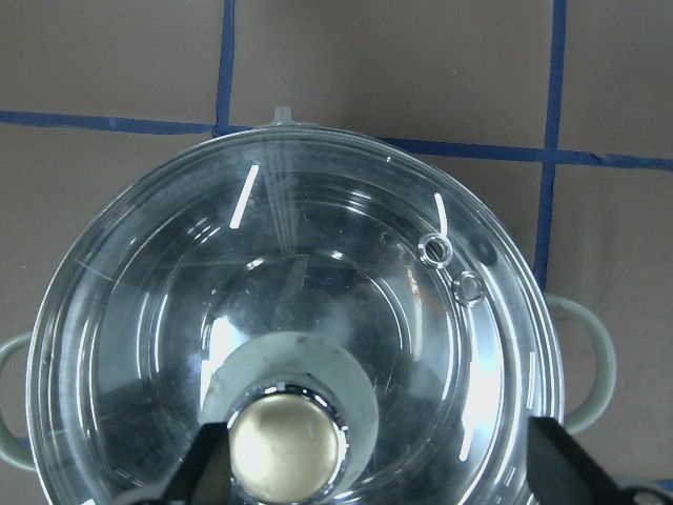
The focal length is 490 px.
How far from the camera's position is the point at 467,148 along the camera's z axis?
13.99 inches

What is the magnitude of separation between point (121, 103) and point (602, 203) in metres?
0.356

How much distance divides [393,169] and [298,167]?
45 mm

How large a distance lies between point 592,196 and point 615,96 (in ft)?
0.246

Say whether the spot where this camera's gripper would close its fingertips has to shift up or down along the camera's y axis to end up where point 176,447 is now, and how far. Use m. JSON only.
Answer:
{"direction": "down", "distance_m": 0.047}

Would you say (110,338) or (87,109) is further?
(87,109)

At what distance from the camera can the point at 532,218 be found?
356 mm

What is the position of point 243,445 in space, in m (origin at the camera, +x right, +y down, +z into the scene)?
(-0.032, 0.064, 0.163)

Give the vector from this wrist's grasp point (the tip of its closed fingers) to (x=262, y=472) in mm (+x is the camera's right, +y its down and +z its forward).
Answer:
(-37, 16, 3)

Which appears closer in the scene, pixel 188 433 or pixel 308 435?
pixel 308 435

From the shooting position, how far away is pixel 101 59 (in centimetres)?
35.2

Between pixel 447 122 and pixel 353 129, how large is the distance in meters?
0.068

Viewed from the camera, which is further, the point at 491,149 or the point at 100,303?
the point at 491,149

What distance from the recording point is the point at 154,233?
0.767 ft

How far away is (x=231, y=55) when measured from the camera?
35.3cm

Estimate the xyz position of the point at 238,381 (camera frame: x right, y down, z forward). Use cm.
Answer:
(-3.7, 4.8, 18.1)

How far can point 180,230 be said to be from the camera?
9.48 inches

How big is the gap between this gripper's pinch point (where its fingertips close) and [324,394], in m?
0.021

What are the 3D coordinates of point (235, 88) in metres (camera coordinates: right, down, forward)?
(-0.075, -0.118, 0.353)

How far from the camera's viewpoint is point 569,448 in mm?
123

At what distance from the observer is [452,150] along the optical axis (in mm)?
355

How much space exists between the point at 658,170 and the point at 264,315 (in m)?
0.304

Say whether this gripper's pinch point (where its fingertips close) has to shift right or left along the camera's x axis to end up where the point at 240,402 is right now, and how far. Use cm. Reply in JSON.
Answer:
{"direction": "left", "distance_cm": 4.5}

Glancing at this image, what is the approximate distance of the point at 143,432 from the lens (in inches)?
9.90

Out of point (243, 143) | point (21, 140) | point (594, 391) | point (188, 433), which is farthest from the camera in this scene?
point (21, 140)

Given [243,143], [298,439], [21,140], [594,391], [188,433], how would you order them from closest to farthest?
[298,439] < [243,143] < [594,391] < [188,433] < [21,140]

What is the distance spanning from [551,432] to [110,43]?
0.371 metres
